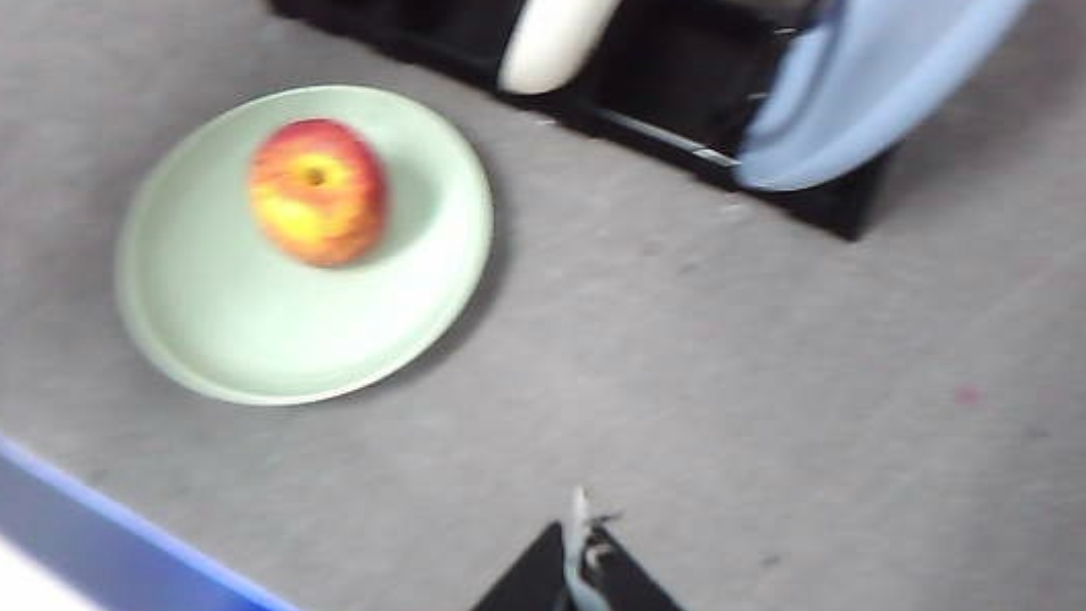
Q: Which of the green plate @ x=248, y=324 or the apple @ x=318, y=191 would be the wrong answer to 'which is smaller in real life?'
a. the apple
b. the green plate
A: b.
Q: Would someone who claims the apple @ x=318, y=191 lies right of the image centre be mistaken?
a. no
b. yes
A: b.
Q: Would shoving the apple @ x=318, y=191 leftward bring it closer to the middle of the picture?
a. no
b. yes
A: a.
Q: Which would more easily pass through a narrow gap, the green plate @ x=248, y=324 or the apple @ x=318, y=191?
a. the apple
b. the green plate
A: a.
